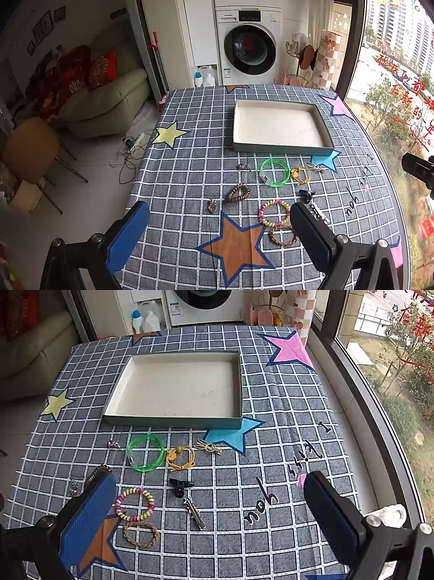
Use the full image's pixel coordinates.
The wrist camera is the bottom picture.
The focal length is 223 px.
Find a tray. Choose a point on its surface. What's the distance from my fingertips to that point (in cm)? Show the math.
Where the fingertips would meet: at (210, 471), depth ≈ 12.9 cm
Tray: at (175, 420), depth ≈ 43.2 cm
Forward = object depth − fingertip depth = 43.2 − 12.9 = 30.3 cm
Right of the fingertips ≈ -6.6 cm
Down from the fingertips ≈ -1.5 cm
Straight-line distance = √(forward² + right² + down²) = √(30.3² + (-6.6)² + (-1.5)²) = 31.0 cm
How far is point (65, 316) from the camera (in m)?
1.215
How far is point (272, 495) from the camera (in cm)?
34.9
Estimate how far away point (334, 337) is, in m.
1.246
